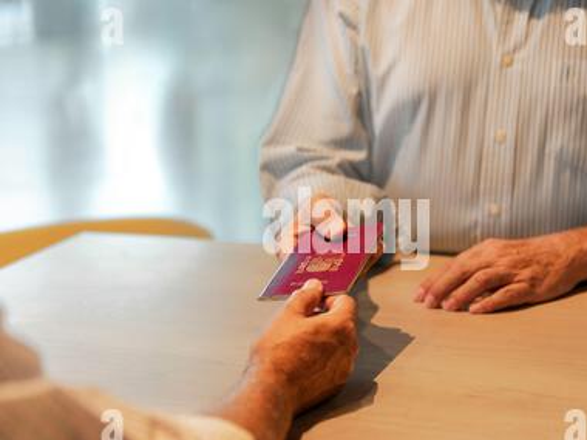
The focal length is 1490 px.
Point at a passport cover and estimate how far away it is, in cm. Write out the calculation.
Position in the image: (325, 263)
Edges: (260, 295), (380, 235)
Size in pixels = √((380 − 260)² + (295 − 235)²) = 134 px
Physical size ≈ 12.0 cm
Distance = focal length × physical size / size in pixels = 1490 × 12.0 / 134 = 133.4 cm
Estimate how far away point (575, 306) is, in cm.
138.8
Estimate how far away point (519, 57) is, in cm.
152.4
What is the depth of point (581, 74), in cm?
150.7
